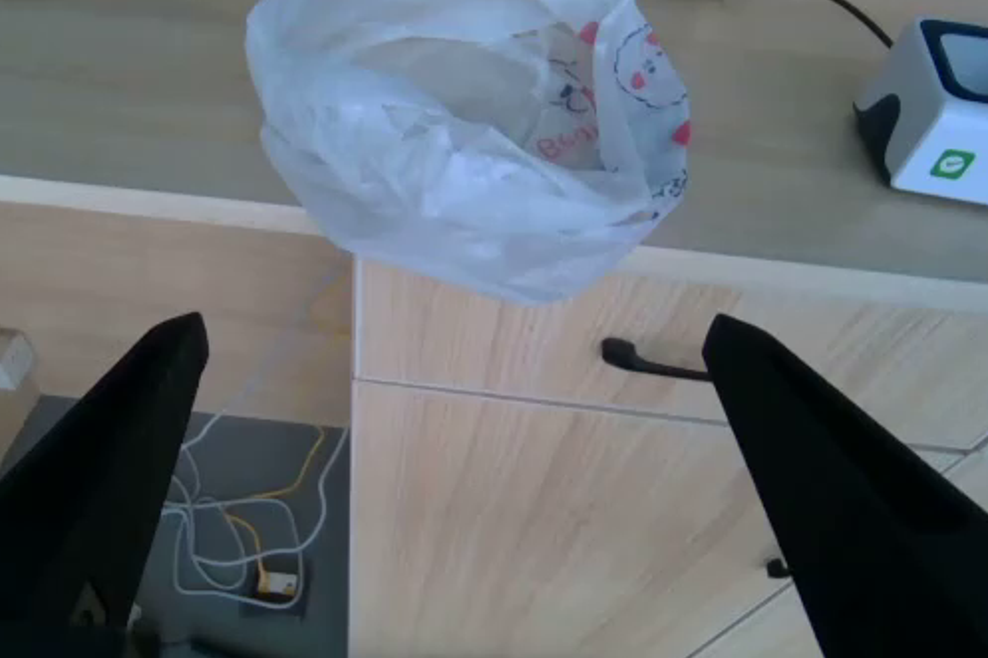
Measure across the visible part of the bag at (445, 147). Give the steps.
True size ≈ 24.7 cm
Opposite edges: (263, 147), (686, 147)
Size in the image = 686 - 263 = 423 px
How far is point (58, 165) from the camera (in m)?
0.376
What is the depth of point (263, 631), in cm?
112.3
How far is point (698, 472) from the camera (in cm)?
51.3
